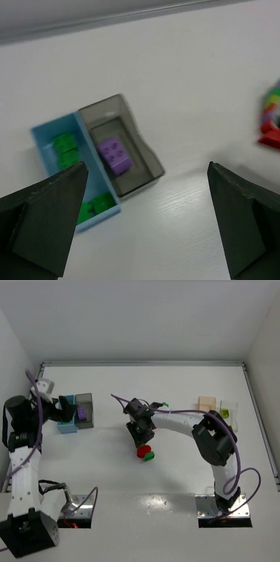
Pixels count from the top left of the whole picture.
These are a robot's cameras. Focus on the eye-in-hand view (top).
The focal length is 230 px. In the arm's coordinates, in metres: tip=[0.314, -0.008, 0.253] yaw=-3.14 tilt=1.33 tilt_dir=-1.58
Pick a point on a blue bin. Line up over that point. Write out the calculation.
Blue bin: pixel (44, 140)
Spot straight below the gripper: (140, 219)
Error right in the picture ≈ -0.167 m
Error up in the picture ≈ 0.121 m
Picture right, in the arm's axes = (cos(yaw), sin(yaw)) = (cos(-3.14), sin(-3.14)) = (-1.000, -0.002)
Picture up, in the arm's axes = (-sin(yaw), cos(yaw)) = (0.002, -1.000)
Move = error right × picture right + error up × picture up = -0.167 × (-1.000, -0.002) + 0.121 × (0.002, -1.000) = (0.167, -0.121) m
Goal = tip + move = (0.314, -0.008) + (0.167, -0.121) = (0.481, -0.129) m
Distance to move = √(0.167² + (-0.121)²) = 0.206 m
Lined up before moving (within 0.02 m)? 0.206 ≥ 0.02, so no
